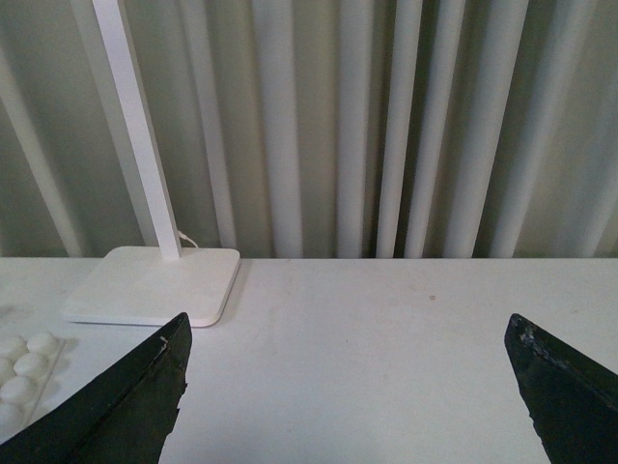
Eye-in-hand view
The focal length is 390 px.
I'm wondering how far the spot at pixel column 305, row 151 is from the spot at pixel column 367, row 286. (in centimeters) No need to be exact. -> Approximately 21cm.
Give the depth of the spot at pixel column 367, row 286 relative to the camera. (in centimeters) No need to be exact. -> The spot at pixel column 367, row 286 sits about 54cm away.
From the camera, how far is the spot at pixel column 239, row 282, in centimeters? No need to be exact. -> 55cm.
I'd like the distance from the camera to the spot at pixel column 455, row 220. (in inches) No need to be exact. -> Estimated at 23in.
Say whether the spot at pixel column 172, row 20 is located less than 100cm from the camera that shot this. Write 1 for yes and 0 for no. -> 1
